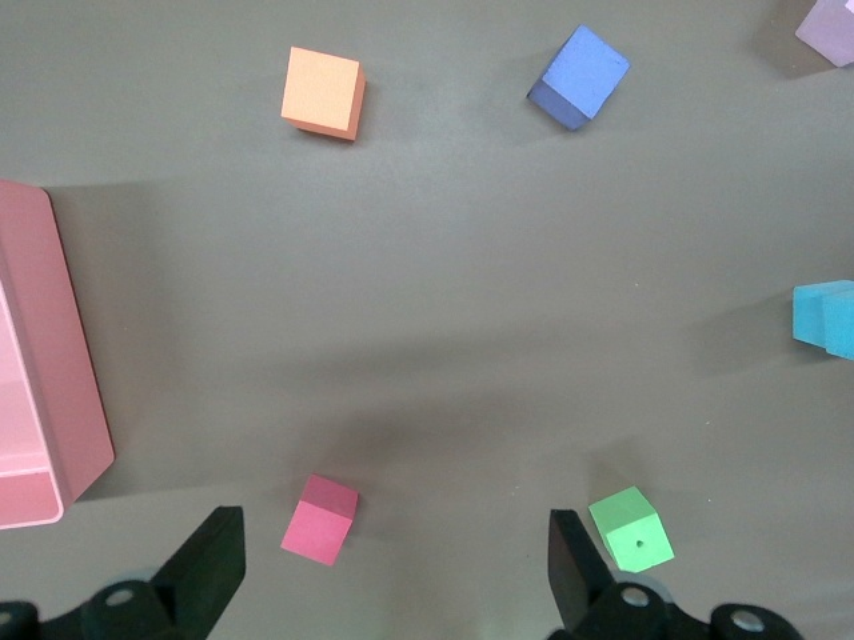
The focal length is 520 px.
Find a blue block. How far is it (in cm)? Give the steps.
Position in the image: (807, 299)
Edges: (823, 283), (823, 347)
Apparent size = 347 − 283 = 64 px
Real size ≈ 6.9 cm
Depth = focal length × real size ÷ apparent size = 520 × 6.9 ÷ 64 = 56.1 cm
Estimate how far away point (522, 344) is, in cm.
56.3
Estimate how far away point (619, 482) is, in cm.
60.1
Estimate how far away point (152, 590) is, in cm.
11.0
